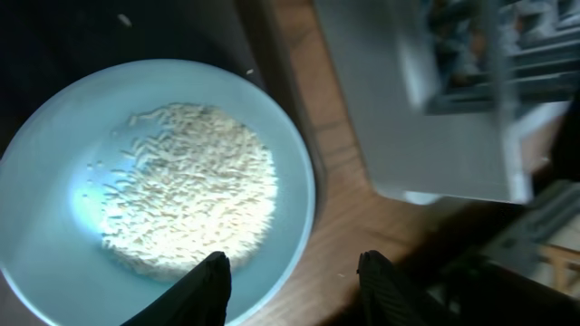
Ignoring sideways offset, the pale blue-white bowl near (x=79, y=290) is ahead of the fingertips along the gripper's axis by 2.2 centimeters.
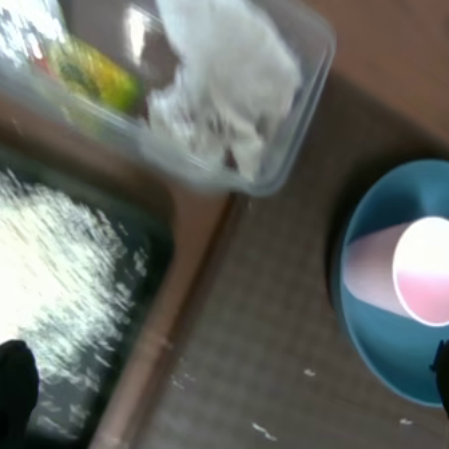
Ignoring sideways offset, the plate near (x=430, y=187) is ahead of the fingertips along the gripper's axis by 29.3 centimeters.
